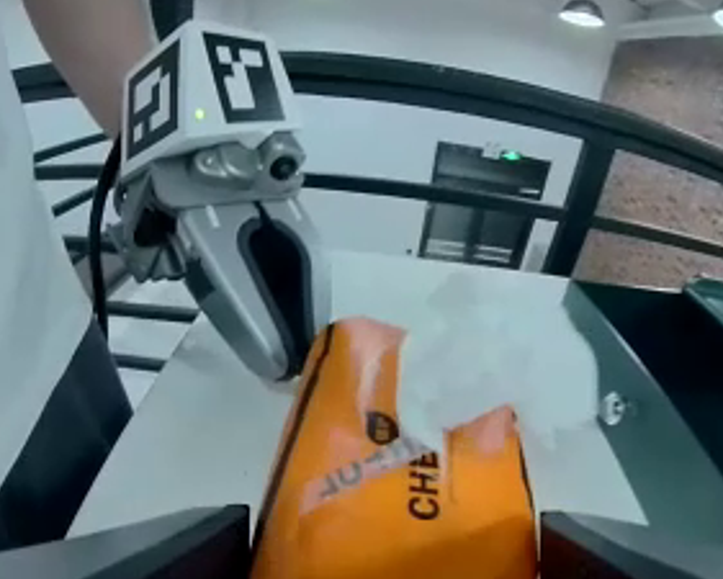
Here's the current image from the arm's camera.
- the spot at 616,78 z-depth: 4.32 m
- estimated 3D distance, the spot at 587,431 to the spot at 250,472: 0.21 m
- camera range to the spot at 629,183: 4.06 m
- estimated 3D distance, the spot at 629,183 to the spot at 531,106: 4.51 m
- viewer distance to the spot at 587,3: 3.17 m
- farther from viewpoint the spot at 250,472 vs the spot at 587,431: the spot at 587,431
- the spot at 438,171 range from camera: 5.40 m
